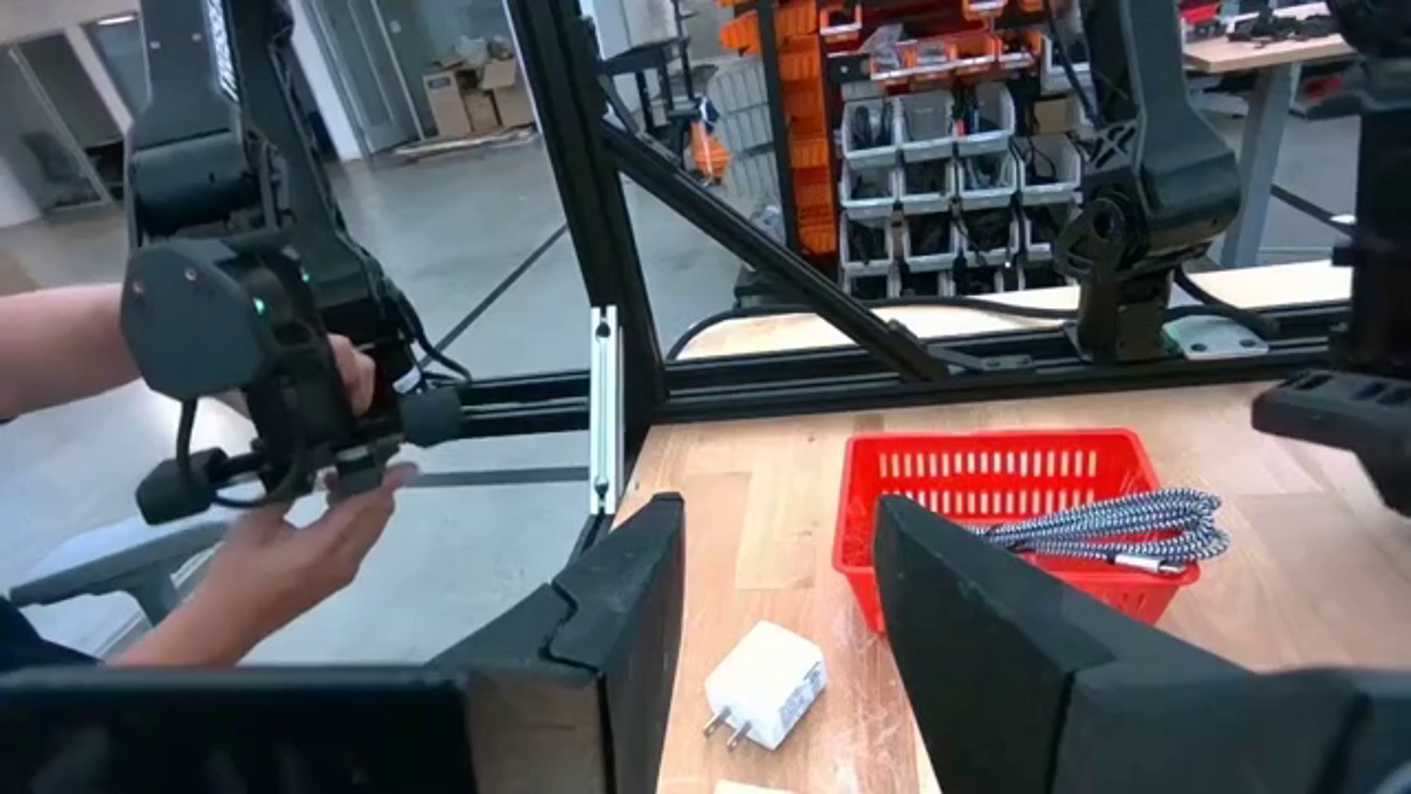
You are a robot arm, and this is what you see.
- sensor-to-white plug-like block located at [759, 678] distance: 13 inches
